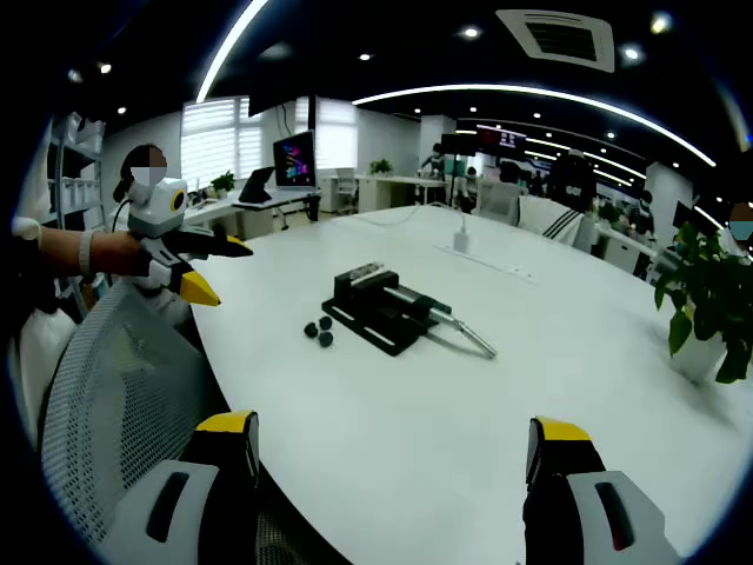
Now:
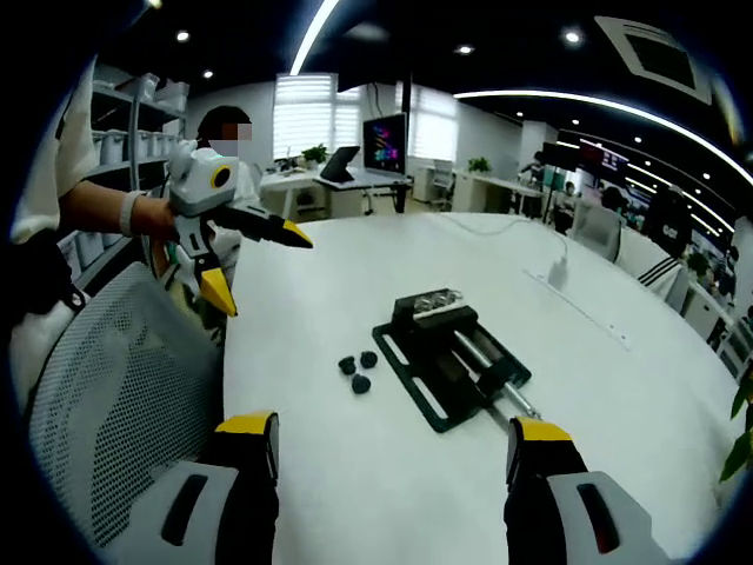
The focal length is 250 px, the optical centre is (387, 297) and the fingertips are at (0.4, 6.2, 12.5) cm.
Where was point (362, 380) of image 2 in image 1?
[326, 335]
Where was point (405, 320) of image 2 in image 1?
[345, 291]
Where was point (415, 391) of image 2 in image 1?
[367, 334]
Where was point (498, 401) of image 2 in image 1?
[431, 330]
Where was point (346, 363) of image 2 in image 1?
[309, 328]
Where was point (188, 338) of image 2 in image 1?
[175, 339]
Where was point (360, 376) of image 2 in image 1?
[323, 333]
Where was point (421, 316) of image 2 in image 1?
[356, 282]
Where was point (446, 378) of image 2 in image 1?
[386, 317]
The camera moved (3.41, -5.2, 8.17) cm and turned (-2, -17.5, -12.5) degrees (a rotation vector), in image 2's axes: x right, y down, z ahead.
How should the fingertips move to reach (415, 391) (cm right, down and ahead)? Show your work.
In image 1: (367, 334)
Lens distortion: too large to triangulate
Depth ≈ 23.0 cm
Right of the camera ≈ 2.7 cm
Down from the camera ≈ 9.1 cm
Offset = (right, down, depth) − fingertips = (2.7, 9.1, 23.0) − (0.4, 6.2, 12.5) = (2.3, 2.9, 10.5) cm
Between the fingers? no
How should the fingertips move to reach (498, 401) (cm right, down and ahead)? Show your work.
In image 1: (431, 330)
Lens distortion: too large to triangulate
Depth ≈ 22.3 cm
Right of the camera ≈ 11.3 cm
Down from the camera ≈ 10.7 cm
Offset = (right, down, depth) − fingertips = (11.3, 10.7, 22.3) − (0.4, 6.2, 12.5) = (10.9, 4.5, 9.8) cm
Between the fingers? no
